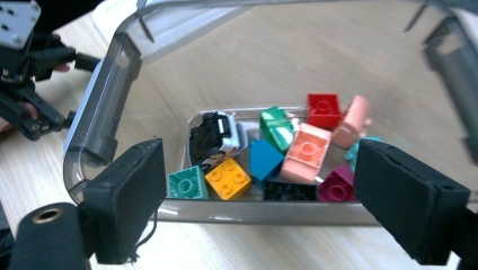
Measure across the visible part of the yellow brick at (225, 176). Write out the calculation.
Actual size ≈ 3.5 cm
Endpoints: (217, 166), (240, 196)
Size in the image = sqrt((240 - 217)^2 + (196 - 166)^2) = 38 px
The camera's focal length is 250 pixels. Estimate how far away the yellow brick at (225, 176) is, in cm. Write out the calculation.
Distance = focal length * actual size / size in the image = 250 * 3.5 / 38 = 23.0 cm
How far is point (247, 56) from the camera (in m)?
0.235
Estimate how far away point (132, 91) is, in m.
0.189
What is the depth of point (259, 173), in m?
0.217
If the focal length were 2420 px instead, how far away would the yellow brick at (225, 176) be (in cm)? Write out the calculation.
Distance = focal length * actual size / size in the image = 2420 * 3.5 / 38 = 222.9 cm
